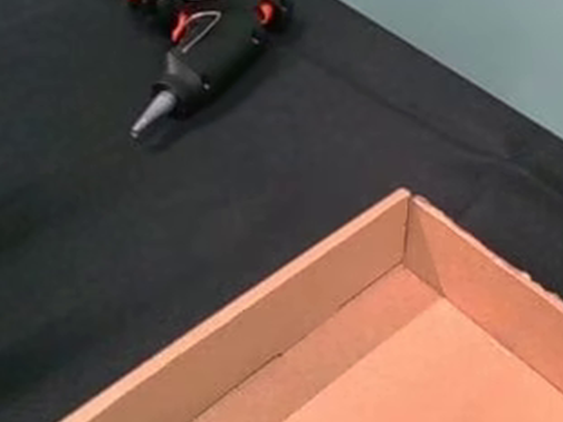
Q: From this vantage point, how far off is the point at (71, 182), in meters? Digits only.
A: 0.332
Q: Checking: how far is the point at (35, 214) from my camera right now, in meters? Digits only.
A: 0.319
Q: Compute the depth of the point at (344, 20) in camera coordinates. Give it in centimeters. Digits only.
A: 40.9
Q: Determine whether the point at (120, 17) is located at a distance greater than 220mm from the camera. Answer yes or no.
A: yes
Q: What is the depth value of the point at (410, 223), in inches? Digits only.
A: 10.8
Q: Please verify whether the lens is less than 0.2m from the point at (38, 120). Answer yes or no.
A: no
